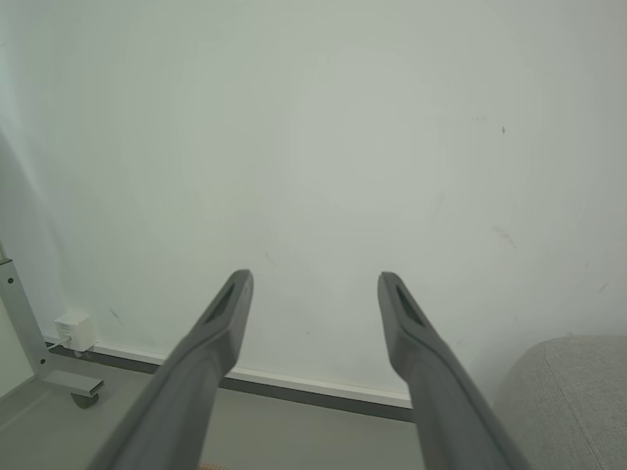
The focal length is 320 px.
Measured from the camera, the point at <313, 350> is 69 centimeters away.
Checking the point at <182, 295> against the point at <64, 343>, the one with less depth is the point at <182, 295>.
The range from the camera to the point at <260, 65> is 55 centimeters.
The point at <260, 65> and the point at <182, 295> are 51 centimeters apart.
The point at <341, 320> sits 64 centimeters from the camera.
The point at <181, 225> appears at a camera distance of 69 centimeters.
